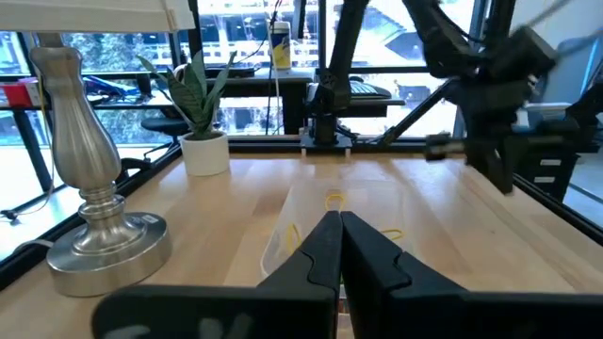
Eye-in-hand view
Is the separation between point [559, 235] and the camera under 1000 mm?
A) Yes
B) No
Answer: A
Is the separation between point [476, 88] and the camera under 700 mm?
A) No
B) Yes
Answer: B
Is the separation between point [317, 247] and the camera under 170 mm?
A) Yes
B) No
Answer: A
Is the separation between point [40, 27] and the camera under 80 mm?
A) No
B) Yes
Answer: A
Is the separation between point [312, 250] and the camera under 100 mm?
A) Yes
B) No
Answer: A
Is the separation between point [511, 113] and the camera under 200 mm?
A) No
B) Yes
Answer: A
